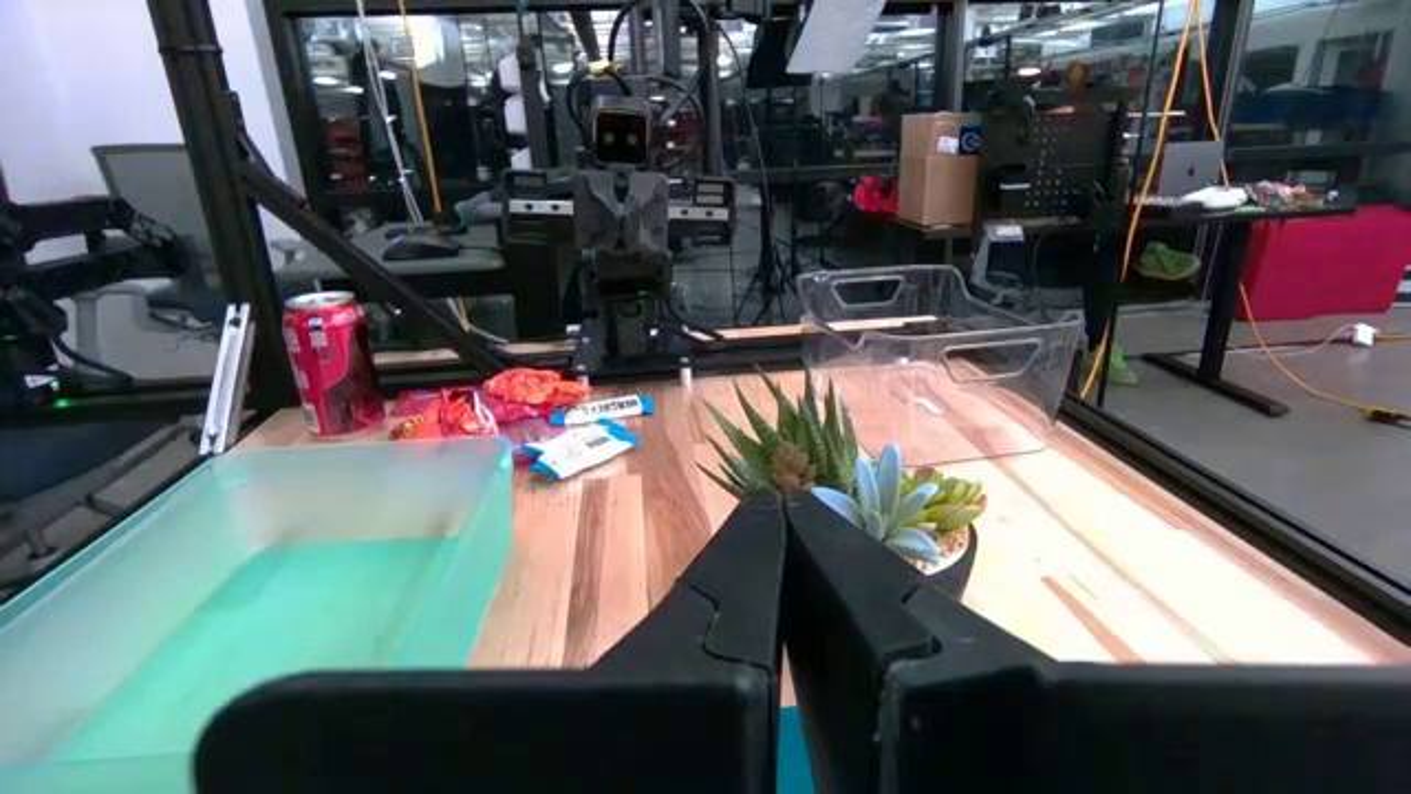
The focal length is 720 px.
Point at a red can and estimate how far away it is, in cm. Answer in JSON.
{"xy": [325, 323], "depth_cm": 59.4}
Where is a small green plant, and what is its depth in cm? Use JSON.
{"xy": [796, 455], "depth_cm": 33.7}
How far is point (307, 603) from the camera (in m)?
0.410
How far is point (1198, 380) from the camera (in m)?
3.176
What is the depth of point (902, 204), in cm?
266.8
